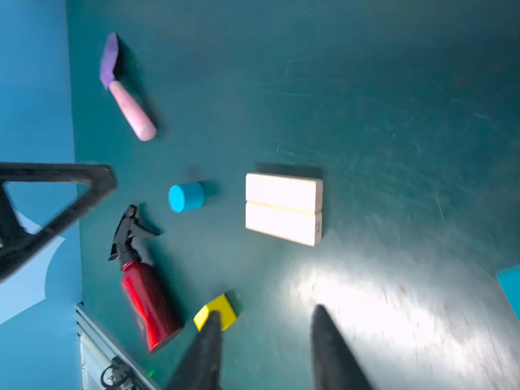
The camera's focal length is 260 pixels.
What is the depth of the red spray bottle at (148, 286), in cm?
36.8
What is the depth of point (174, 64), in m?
0.34
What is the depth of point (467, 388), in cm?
17.1
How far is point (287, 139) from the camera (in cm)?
24.0
